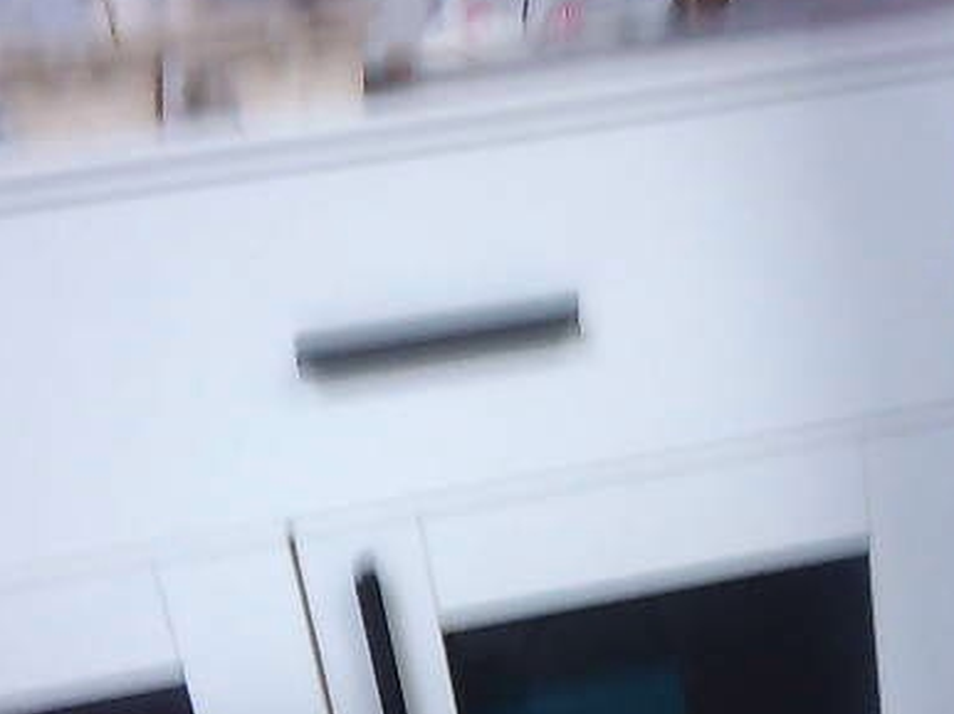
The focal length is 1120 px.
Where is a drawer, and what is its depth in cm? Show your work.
Location: (67, 379)
Edge pixels: (379, 152), (440, 488)
Size in pixels = √((440 - 379)² + (488 - 152)²) = 341 px
True size ≈ 17.8 cm
Depth = focal length · true size / size in pixels = 1120 · 17.8 / 341 = 58.5 cm
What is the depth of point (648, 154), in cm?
57.6
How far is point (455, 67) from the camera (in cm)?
66.4
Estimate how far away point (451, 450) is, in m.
0.610
